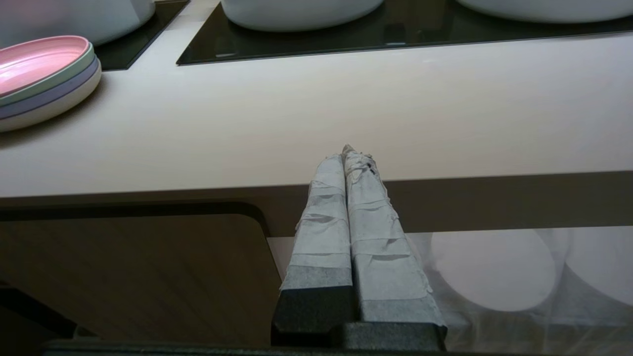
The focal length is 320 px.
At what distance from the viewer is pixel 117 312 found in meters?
0.463

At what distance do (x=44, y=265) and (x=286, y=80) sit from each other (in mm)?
368

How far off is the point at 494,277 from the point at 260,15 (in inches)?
24.78

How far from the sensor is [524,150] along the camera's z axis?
29.3 centimetres

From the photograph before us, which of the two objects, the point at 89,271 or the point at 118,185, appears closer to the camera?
the point at 118,185

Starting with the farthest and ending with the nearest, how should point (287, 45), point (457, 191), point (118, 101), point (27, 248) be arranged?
point (287, 45), point (118, 101), point (27, 248), point (457, 191)

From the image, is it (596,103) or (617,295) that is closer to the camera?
(596,103)

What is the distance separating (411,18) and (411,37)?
8.1 centimetres

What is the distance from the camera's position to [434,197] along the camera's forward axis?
289mm

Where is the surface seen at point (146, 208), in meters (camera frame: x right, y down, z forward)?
(-0.163, 0.028, 0.300)

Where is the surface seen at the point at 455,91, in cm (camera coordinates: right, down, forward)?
(16.1, -10.4, 37.3)

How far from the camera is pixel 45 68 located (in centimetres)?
45.5

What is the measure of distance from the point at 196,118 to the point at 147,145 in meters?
0.061

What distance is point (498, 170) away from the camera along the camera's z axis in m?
0.276

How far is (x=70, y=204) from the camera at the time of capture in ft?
0.977

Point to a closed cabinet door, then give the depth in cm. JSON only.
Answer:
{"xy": [134, 277], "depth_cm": 38.6}

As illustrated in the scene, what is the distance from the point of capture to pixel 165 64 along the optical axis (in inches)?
19.32

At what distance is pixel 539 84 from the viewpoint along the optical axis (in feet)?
1.214
